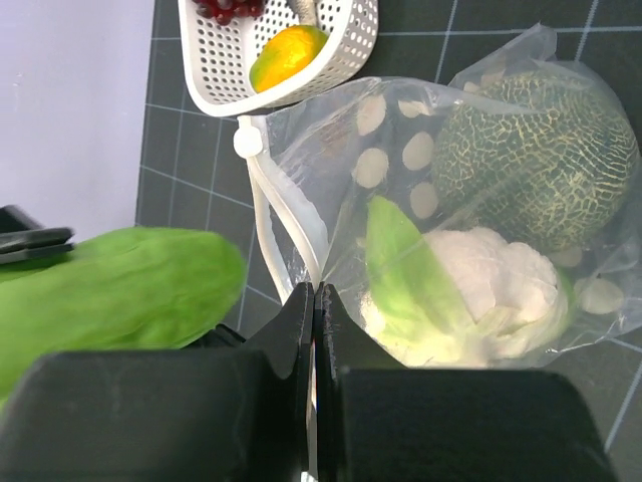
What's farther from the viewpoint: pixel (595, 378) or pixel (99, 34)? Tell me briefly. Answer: Pixel (99, 34) is deeper.
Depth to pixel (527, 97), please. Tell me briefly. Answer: 31.8 cm.
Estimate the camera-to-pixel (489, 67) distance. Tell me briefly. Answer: Maybe 33.3 cm.
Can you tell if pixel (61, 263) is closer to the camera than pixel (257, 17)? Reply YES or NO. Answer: YES
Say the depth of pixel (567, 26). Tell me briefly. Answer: Looks like 29.7 cm.
